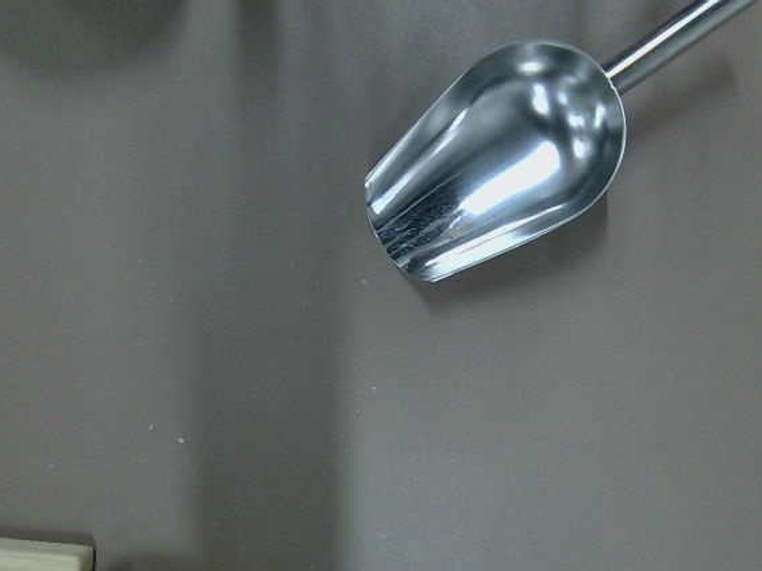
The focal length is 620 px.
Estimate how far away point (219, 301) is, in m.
0.37
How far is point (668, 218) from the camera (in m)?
0.36
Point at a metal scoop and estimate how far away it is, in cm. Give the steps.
Position in the image: (505, 155)
Opposite edges: (494, 51), (615, 172)
Size in the image = √((615 - 494)² + (172 - 51)²) = 171 px
Physical size ≈ 9.0 cm
Depth = focal length × physical size / size in the image = 620 × 9.0 / 171 = 32.6 cm
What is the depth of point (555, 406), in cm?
36.7
